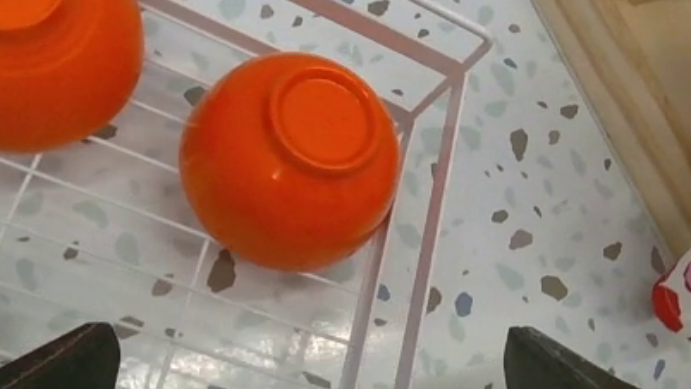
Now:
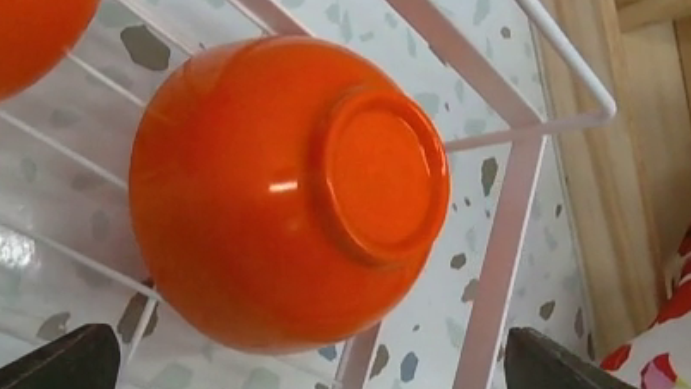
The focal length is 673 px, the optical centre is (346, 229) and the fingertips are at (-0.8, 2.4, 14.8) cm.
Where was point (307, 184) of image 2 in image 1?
[267, 137]
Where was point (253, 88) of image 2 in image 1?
[233, 89]
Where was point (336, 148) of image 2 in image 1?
[279, 109]
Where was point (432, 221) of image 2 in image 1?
[372, 137]
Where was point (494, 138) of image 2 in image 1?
[441, 88]
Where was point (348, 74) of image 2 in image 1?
[286, 65]
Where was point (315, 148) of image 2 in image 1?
[266, 113]
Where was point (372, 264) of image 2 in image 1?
[328, 176]
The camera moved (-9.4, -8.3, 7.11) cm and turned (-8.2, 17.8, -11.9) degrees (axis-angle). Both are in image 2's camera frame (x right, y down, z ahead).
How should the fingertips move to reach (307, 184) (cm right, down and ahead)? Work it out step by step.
Match in image 1: (267, 137)
Lens distortion: small
With the camera's turn undone = (267, 137) rotated by (8.2, -17.8, 11.9) degrees = (69, -16)
Parallax in x = 69 - 307 = -238 px
Pixels from centre = 69 - 346 = -277 px
Depth = (focal length × move right - pixels from centre × move ahead) / parallax = (673 × (-9.4) - (-277) × 7.11) / (-238) = (-6326.2 - (-1969.47)) / (-238) = -4356.73 / (-238) = 18.3 cm
Right of the camera = (x - centre x) × depth / focal length = (307 - 346) × 18.3 / 673 = -1.1 cm
Down from the camera = (y - centre y) × depth / focal length = (184 - 229) × 18.3 / 673 = -1.2 cm
Offset = (right, down, depth) - fingertips = (-1.1, -1.2, 18.3) - (-0.8, 2.4, 14.8) = (-0.3, -3.6, 3.5) cm
Between the fingers? no
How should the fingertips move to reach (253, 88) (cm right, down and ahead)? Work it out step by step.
Match in image 1: (233, 89)
Lens distortion: small
With the camera's turn undone = (233, 89) rotated by (8.2, -17.8, 11.9) degrees = (37, -84)
Parallax in x = 37 - 253 = -216 px
Pixels from centre = 37 - 346 = -309 px
Depth = (focal length × move right - pixels from centre × move ahead) / parallax = (673 × (-9.4) - (-309) × 7.11) / (-216) = (-6326.2 - (-2196.99)) / (-216) = -4129.21 / (-216) = 19.1 cm
Right of the camera = (x - centre x) × depth / focal length = (253 - 346) × 19.1 / 673 = -2.6 cm
Down from the camera = (y - centre y) × depth / focal length = (88 - 229) × 19.1 / 673 = -4.0 cm
Offset = (right, down, depth) - fingertips = (-2.6, -4.0, 19.1) - (-0.8, 2.4, 14.8) = (-1.8, -6.4, 4.3) cm
Between the fingers? no
